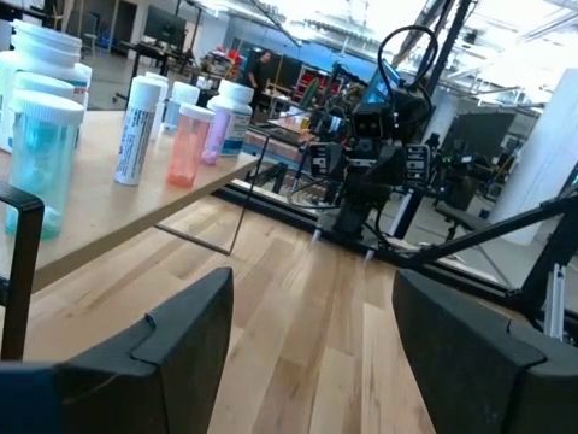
Input: Would a 4 centimetres advance of the TCP along its approach vector fall short of the white cap at column 46, row 107?
Output: yes
Input: Identify whether the white cap at column 46, row 107 is left or right of the gripper in the image.
Output: left
